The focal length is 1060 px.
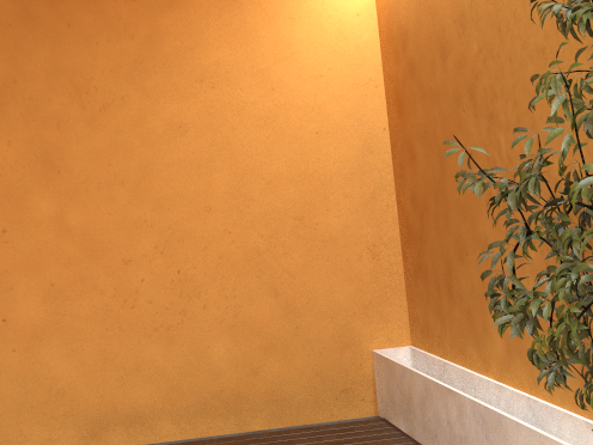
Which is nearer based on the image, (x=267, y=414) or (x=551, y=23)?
(x=551, y=23)

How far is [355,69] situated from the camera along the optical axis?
260 inches

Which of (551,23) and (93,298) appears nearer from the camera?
(551,23)

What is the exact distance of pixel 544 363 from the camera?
12.1 ft

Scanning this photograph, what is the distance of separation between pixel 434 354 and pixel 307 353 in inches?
31.0

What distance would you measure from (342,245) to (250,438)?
4.22ft

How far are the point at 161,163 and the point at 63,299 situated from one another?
100 centimetres

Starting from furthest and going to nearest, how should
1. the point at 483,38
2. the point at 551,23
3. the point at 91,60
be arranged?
the point at 91,60 > the point at 483,38 > the point at 551,23

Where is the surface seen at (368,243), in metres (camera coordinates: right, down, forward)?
(0.44, 0.13, 6.63)

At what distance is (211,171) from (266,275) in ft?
2.35

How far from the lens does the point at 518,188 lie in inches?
146

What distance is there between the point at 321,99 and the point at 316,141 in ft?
0.86

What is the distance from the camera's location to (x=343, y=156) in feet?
21.6

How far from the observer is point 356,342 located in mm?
6618

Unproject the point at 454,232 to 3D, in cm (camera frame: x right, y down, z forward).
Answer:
(83, 5, 567)

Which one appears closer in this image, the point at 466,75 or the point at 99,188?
the point at 466,75

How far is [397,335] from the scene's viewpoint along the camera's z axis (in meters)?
6.67

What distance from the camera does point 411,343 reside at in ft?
21.9

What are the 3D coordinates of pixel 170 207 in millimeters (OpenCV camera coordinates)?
(-764, -90, 6388)

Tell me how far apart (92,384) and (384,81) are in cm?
257

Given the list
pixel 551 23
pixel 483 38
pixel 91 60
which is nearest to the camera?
pixel 551 23

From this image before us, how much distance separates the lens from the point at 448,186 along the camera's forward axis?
5679 mm

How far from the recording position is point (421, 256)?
6284 mm
